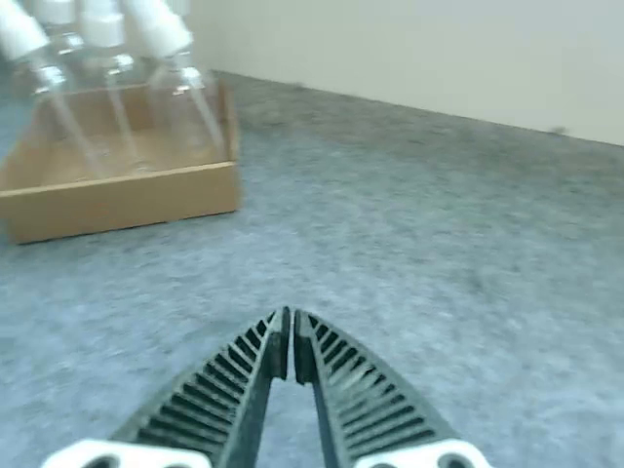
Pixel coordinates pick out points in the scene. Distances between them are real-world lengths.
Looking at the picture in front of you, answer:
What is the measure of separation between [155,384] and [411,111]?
341 mm

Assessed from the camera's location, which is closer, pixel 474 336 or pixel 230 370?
pixel 230 370

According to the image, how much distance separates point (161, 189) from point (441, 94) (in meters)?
0.283

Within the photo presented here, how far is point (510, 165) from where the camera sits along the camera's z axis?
365 millimetres

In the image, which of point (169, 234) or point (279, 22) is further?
point (279, 22)

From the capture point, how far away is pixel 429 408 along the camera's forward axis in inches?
3.43

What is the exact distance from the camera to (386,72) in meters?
0.440

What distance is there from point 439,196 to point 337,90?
7.91 inches

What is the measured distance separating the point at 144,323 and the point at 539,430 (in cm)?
20.7

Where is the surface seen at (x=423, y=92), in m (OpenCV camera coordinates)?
(0.099, -0.141, 0.436)

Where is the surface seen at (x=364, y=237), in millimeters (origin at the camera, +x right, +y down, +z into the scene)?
(28, 2, 300)

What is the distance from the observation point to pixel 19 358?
23.0 centimetres

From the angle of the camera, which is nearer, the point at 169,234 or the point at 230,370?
the point at 230,370

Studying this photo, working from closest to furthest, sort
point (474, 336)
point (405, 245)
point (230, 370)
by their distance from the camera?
point (230, 370)
point (474, 336)
point (405, 245)

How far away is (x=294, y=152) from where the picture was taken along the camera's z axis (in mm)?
384

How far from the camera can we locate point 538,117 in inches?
16.00

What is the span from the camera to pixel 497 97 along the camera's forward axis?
16.15 inches

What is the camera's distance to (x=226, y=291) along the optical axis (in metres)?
0.264

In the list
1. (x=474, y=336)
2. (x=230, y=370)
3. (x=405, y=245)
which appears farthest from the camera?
(x=405, y=245)

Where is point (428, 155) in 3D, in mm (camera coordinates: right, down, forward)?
(90, -68, 378)

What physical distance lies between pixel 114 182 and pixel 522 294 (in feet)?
0.852

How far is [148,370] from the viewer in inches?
8.84

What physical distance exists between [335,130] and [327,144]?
0.088ft
